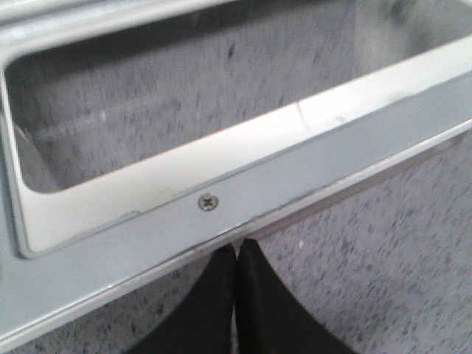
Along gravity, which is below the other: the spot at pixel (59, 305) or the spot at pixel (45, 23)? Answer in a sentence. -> It's the spot at pixel (45, 23).
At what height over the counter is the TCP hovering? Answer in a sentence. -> The tips are 7.4 cm up.
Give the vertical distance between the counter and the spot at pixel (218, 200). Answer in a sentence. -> It's 8.2 cm up.
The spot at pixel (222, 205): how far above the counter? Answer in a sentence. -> Its height is 8.3 cm.
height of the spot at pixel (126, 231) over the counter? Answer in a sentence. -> It's 8.2 cm up.
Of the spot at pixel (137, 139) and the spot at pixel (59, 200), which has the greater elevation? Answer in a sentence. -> It's the spot at pixel (59, 200).
